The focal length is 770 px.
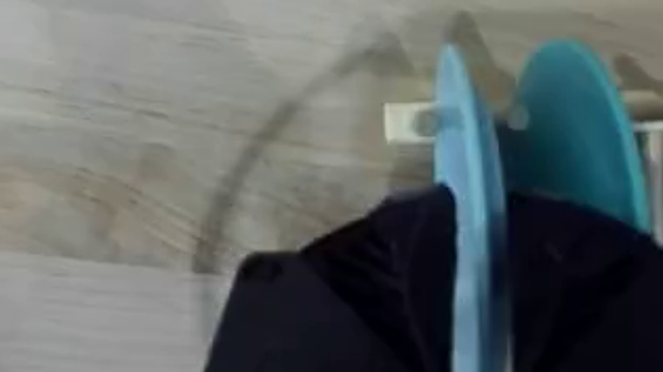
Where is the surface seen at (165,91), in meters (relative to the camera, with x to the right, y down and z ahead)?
(-0.060, -0.035, 0.300)

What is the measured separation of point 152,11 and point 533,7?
0.14 metres

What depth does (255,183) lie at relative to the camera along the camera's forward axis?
0.983 feet

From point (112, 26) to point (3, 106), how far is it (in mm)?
48

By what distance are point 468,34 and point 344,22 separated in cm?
4.7

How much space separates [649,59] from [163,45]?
185 mm

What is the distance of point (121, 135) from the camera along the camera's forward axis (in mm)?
302

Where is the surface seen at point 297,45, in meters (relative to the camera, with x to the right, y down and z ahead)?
(-0.012, -0.053, 0.295)

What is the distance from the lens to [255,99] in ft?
0.98

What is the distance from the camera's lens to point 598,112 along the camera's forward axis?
20.3 cm

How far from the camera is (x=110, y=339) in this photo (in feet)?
1.01

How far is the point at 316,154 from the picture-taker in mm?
297

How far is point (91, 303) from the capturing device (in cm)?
30.7

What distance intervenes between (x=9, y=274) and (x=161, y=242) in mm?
55

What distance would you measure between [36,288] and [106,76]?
8.2cm

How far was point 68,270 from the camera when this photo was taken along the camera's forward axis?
1.007 feet

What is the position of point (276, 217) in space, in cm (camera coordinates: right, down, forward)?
(-2.0, 1.2, 30.0)

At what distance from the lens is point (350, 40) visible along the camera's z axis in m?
0.29
